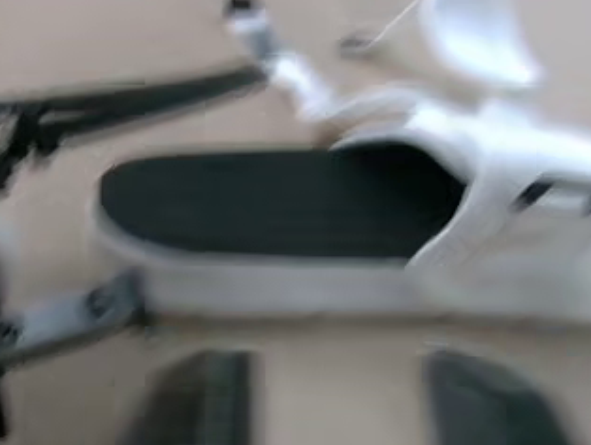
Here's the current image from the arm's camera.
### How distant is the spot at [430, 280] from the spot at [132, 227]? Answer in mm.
About 111 mm.

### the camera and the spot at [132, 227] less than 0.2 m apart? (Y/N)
N.

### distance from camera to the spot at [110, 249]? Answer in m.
About 0.259 m.

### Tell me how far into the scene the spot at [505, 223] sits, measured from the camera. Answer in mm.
About 263 mm.

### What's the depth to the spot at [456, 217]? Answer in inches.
About 10.3 in.

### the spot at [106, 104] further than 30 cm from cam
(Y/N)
N.

